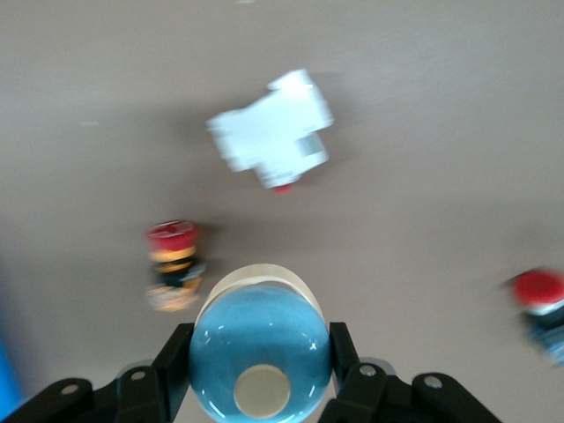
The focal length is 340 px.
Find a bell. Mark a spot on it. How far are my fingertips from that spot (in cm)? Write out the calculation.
Where the fingertips would meet: at (261, 337), depth ≈ 16.4 cm
Bell: at (258, 353), depth ≈ 11.7 cm
Ahead = object depth - fingertip depth = 11.7 - 16.4 = -4.7 cm
Right of the fingertips ≈ 0.2 cm
Down from the fingertips ≈ -1.1 cm
Total distance = √(ahead² + right² + down²) = √((-4.7)² + 0.2² + (-1.1)²) = 4.8 cm
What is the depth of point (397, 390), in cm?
10.8
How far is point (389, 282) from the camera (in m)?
0.31
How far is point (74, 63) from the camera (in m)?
0.28
